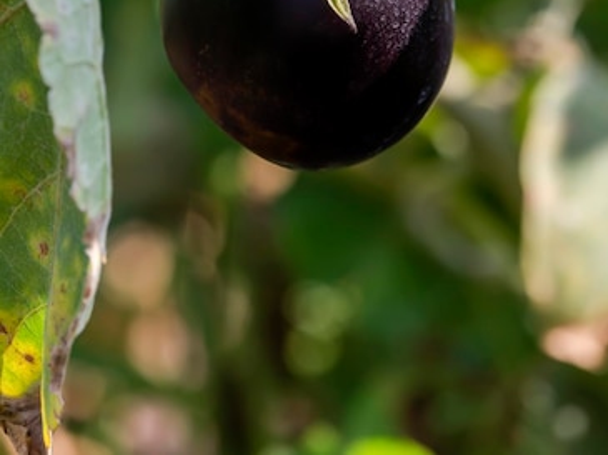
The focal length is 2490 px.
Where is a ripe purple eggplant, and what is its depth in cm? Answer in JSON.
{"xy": [305, 44], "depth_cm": 71.0}
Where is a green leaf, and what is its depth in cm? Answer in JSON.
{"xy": [77, 165], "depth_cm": 64.7}
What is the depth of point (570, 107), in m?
1.19
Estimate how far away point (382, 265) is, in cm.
148.3
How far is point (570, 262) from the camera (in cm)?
111.0
